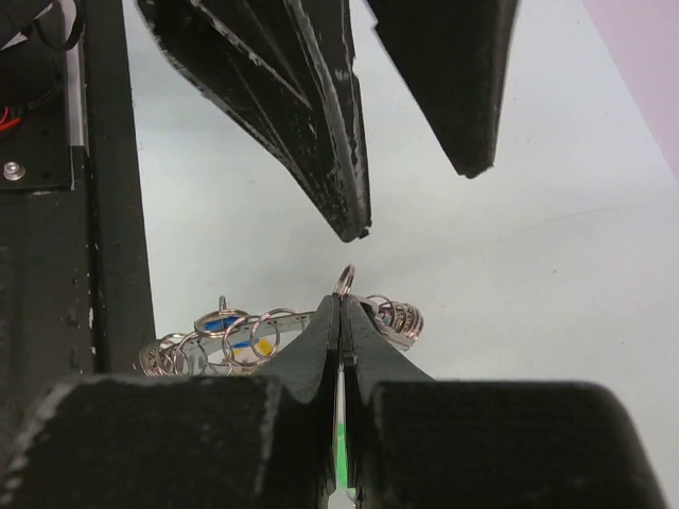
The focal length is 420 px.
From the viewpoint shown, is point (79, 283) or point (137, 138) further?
point (137, 138)

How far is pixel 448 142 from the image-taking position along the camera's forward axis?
14.5cm

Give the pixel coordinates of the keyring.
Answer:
[249, 337]

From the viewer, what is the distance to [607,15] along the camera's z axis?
0.645 metres

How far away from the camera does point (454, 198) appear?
1.498 ft

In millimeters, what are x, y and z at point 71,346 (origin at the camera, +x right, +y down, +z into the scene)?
(-200, 65, 300)

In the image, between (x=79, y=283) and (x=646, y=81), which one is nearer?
(x=79, y=283)

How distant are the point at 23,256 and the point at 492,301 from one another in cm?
41.3

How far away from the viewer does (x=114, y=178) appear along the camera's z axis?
0.360m

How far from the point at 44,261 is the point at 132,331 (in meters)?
0.085

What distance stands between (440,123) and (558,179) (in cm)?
44.3

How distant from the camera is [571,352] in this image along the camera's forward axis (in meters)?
0.431

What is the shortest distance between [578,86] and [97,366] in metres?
0.686

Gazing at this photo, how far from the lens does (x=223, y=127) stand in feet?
1.322

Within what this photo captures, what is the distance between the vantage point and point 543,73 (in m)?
0.586

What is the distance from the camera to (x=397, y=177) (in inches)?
17.47

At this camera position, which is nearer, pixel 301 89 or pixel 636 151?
pixel 301 89

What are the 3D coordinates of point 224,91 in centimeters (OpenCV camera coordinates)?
(-3.6, -4.9, 12.3)
